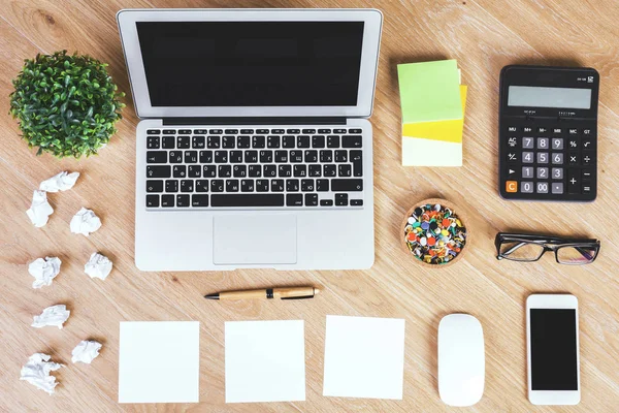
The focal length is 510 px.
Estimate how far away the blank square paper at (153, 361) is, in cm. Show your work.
Edge pixels: (118, 361), (199, 361)
True span parallel to the image plane ~ 14.2 cm
Span in the image = 199 - 118 = 81 px
Distance = focal length * true span / span in the image = 510 * 14.2 / 81 = 89.4 cm
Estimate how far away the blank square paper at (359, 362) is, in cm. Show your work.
Edge pixels: (363, 316), (363, 398)
True span parallel to the image plane ~ 14.2 cm
Span in the image = 398 - 316 = 82 px
Distance = focal length * true span / span in the image = 510 * 14.2 / 82 = 88.3 cm
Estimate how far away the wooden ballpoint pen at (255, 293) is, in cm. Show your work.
Edge pixels: (204, 296), (319, 292)
True span parallel to the image plane ~ 20.0 cm
Span in the image = sqrt((319 - 204)**2 + (296 - 292)**2) = 115 px
Distance = focal length * true span / span in the image = 510 * 20.0 / 115 = 88.7 cm
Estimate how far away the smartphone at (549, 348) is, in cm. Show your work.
Edge pixels: (551, 293), (554, 405)
True span parallel to the image plane ~ 19.2 cm
Span in the image = sqrt((554 - 551)**2 + (405 - 293)**2) = 112 px
Distance = focal length * true span / span in the image = 510 * 19.2 / 112 = 87.4 cm
